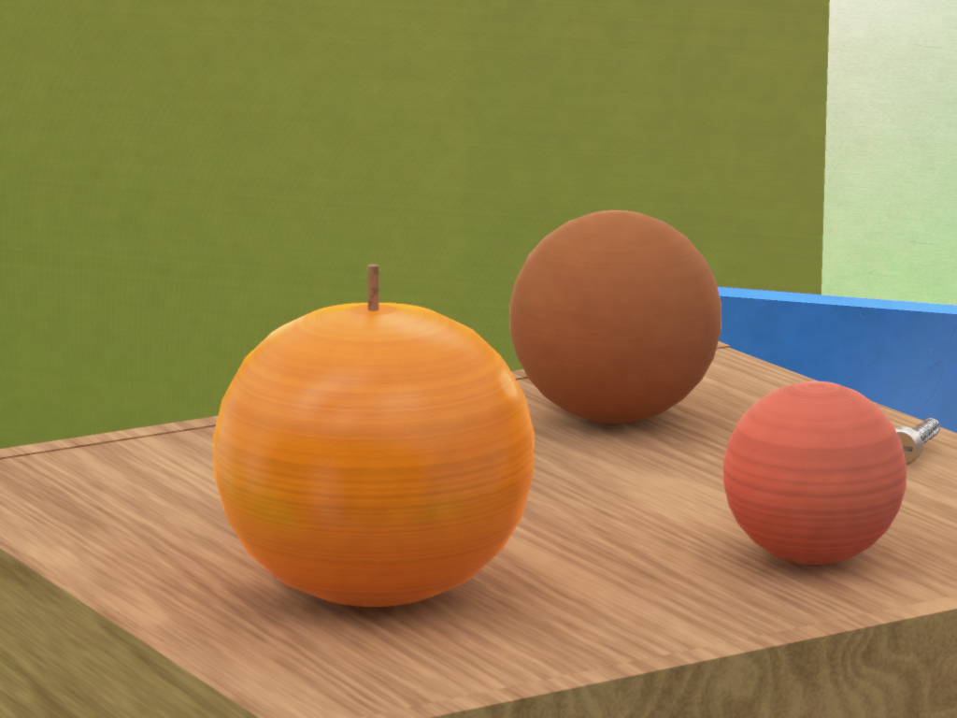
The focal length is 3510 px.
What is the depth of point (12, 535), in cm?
84.3
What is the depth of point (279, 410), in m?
0.764
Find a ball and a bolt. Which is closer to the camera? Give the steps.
Ball: pixel (814, 473), depth ≈ 79.8 cm
Bolt: pixel (917, 437), depth ≈ 90.0 cm
Depths: 79.8 < 90.0
Closer to the camera: ball
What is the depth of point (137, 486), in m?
0.882
